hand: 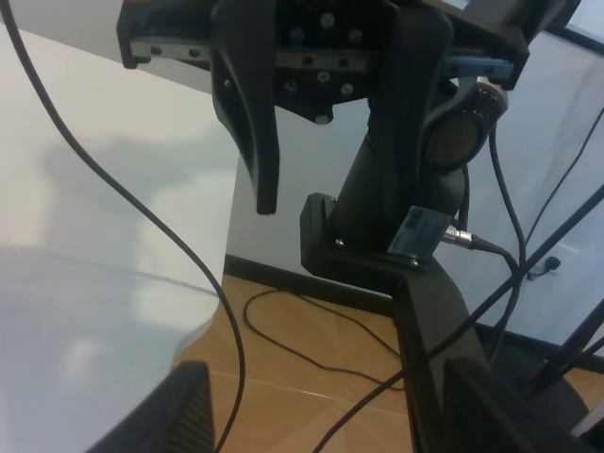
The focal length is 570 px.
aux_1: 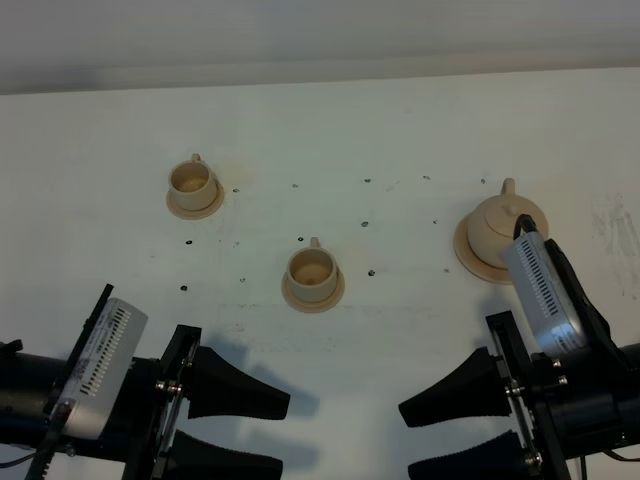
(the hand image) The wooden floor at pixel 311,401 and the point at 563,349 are 0.89 meters apart.
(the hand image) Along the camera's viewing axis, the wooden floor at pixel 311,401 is 1.47 meters out.
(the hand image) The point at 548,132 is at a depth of 1.39 meters.
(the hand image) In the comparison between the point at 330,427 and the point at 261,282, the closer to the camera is the point at 330,427.
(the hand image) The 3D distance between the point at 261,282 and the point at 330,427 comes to 0.49 meters.
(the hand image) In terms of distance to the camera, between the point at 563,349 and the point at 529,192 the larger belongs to the point at 563,349.
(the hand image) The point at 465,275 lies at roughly 1.73 meters from the camera.
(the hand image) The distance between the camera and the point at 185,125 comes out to 0.61 meters.
